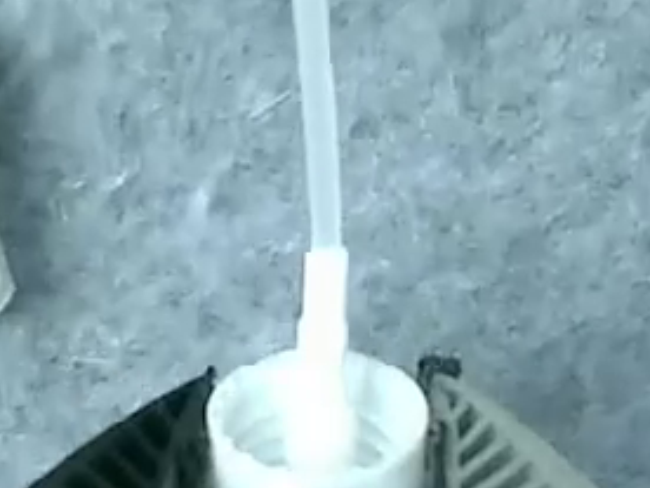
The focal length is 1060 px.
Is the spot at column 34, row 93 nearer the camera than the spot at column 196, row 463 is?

no

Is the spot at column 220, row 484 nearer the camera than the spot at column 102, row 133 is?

yes

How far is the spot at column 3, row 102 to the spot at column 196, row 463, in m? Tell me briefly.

Roughly 0.061 m.

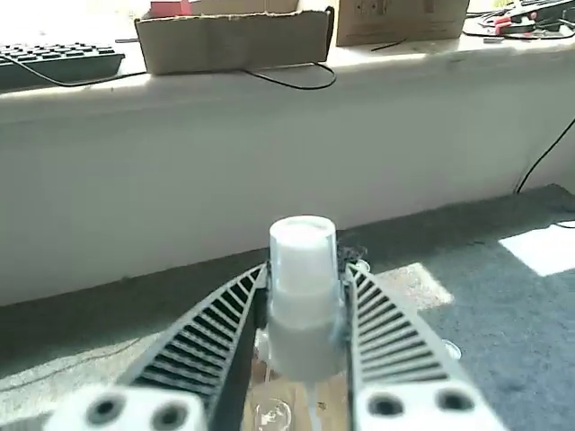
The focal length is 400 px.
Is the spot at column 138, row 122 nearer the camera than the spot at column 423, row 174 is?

yes

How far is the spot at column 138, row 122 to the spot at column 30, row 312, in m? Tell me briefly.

Roughly 0.278 m.

